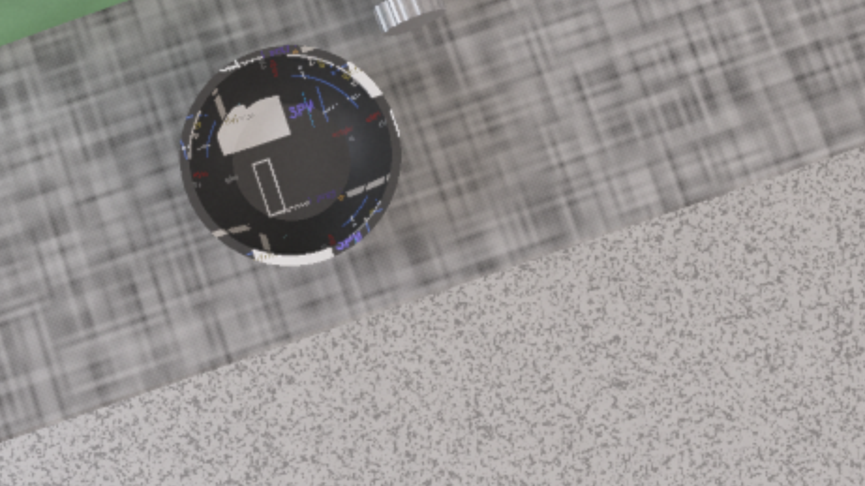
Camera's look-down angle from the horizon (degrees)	84
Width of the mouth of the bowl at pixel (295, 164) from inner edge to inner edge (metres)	0.080
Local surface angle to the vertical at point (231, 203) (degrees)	41
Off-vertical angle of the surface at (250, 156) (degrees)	90
